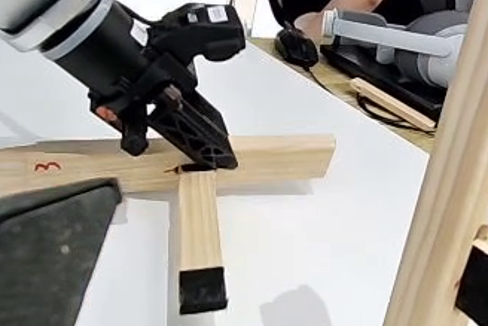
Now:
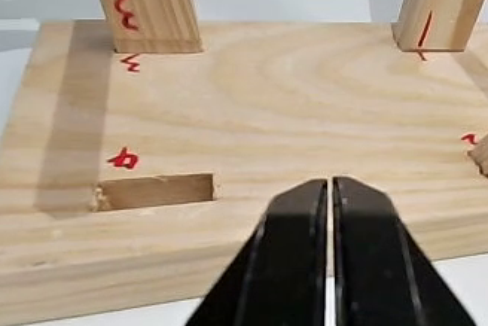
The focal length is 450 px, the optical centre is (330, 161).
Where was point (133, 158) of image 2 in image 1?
out of view
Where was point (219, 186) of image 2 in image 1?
out of view
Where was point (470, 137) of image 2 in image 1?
out of view
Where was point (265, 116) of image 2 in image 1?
out of view
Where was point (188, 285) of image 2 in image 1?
out of view
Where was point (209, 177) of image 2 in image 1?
out of view
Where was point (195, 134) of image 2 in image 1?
out of view
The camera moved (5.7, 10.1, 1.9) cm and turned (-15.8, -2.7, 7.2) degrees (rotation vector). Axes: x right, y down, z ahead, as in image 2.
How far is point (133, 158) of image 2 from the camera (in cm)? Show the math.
Same point in image 1: out of view, so can't triangulate
Depth ≈ 15.5 cm
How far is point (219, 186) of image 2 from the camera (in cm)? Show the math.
Same point in image 1: out of view, so can't triangulate
Depth ≈ 15.1 cm
